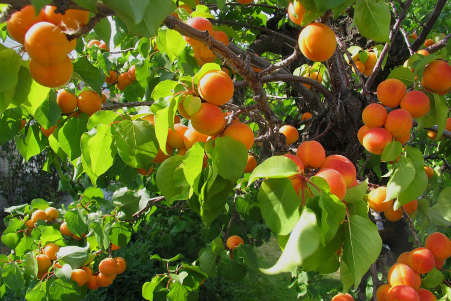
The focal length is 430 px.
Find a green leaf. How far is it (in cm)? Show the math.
Location: (361, 245)
Endpoints: (357, 283), (362, 217)
Apparent size = sqrt((362 - 357)**2 + (283 - 217)**2) = 66 px
True size ~ 7.1 cm
Distance from the camera = focal length * true size / apparent size = 430 * 7.1 / 66 = 46.3 cm
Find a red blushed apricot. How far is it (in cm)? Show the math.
Location: (46, 44)
Endpoints: (30, 27), (62, 60)
Apparent size = sqrt((62 - 30)**2 + (60 - 27)**2) = 46 px
True size ~ 4.4 cm
Distance from the camera = focal length * true size / apparent size = 430 * 4.4 / 46 = 41.1 cm
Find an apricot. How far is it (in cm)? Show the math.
Location: (52, 73)
Endpoints: (30, 74), (72, 72)
Apparent size = sqrt((72 - 30)**2 + (74 - 72)**2) = 42 px
True size ~ 4.4 cm
Distance from the camera = focal length * true size / apparent size = 430 * 4.4 / 42 = 45.0 cm
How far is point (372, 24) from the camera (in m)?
0.537
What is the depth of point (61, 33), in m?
0.428
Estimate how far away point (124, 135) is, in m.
0.611
